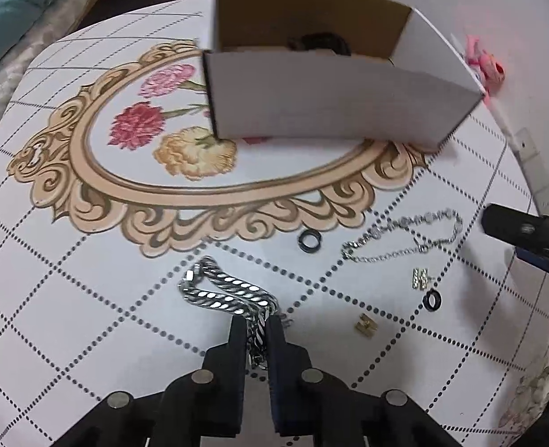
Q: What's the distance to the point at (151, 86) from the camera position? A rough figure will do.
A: 19 centimeters
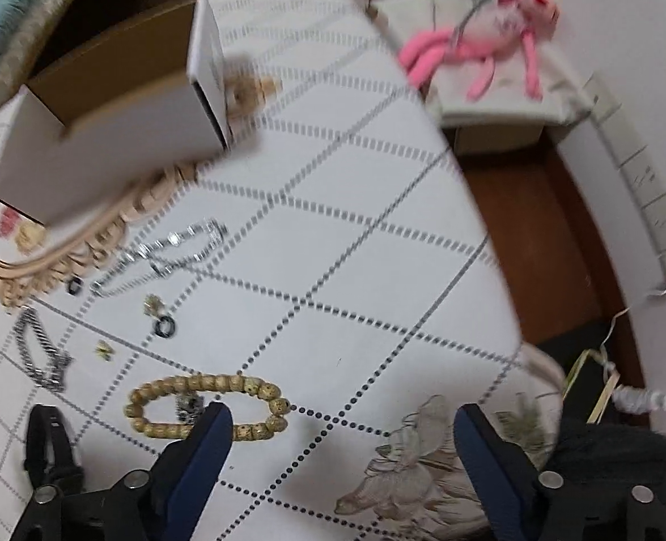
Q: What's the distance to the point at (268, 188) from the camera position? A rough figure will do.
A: 21 centimeters
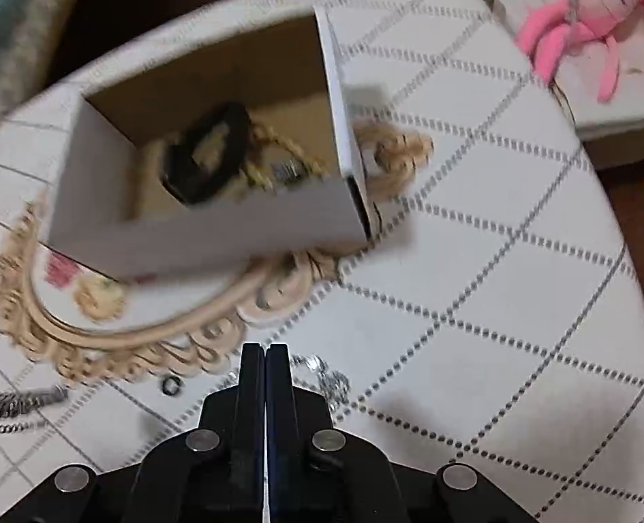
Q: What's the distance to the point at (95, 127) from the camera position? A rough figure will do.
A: 25 centimeters
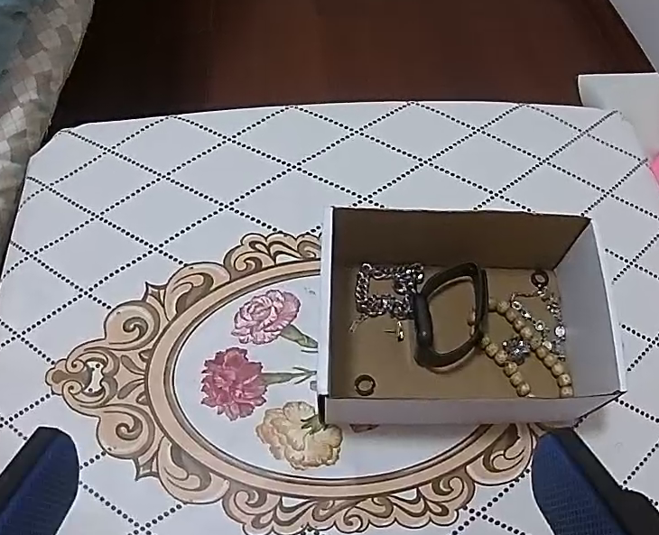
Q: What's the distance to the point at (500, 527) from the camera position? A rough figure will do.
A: 31 centimeters
